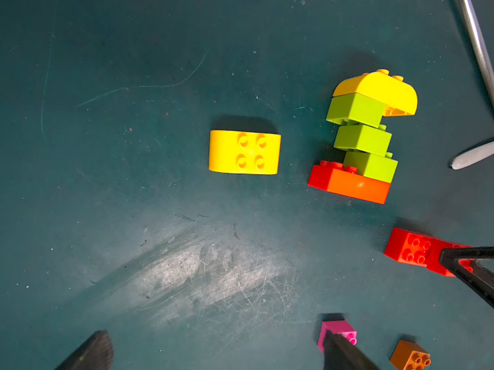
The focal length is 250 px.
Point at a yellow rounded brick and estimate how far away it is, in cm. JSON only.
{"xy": [244, 153], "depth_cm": 20.6}
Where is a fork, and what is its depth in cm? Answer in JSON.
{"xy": [467, 158], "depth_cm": 28.0}
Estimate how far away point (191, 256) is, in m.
0.237
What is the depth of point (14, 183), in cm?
19.2
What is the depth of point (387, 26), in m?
0.229
